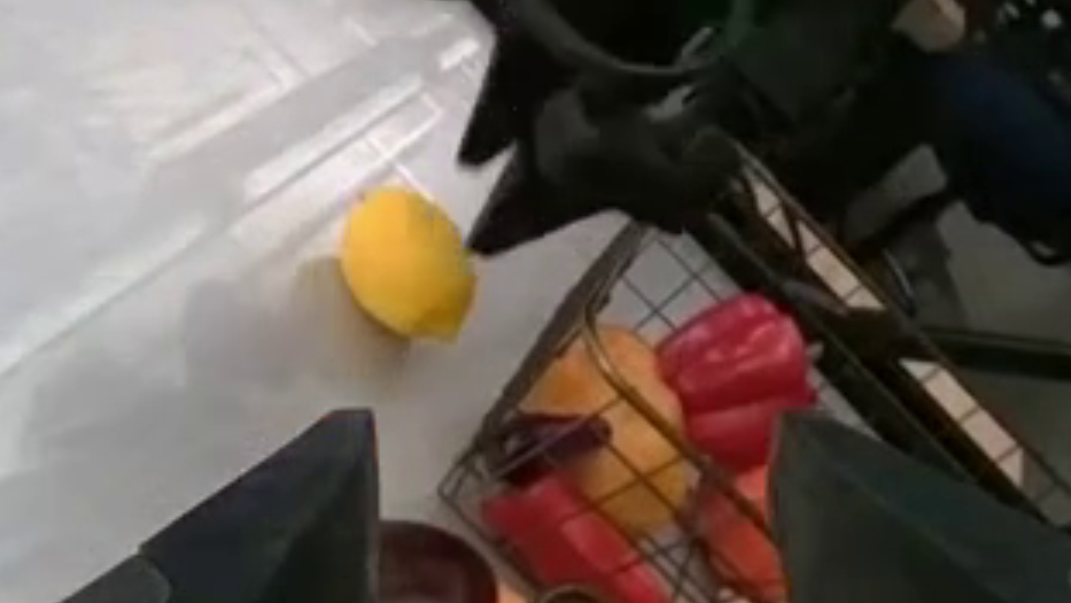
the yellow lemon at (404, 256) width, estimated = 65 mm
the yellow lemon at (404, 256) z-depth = 472 mm
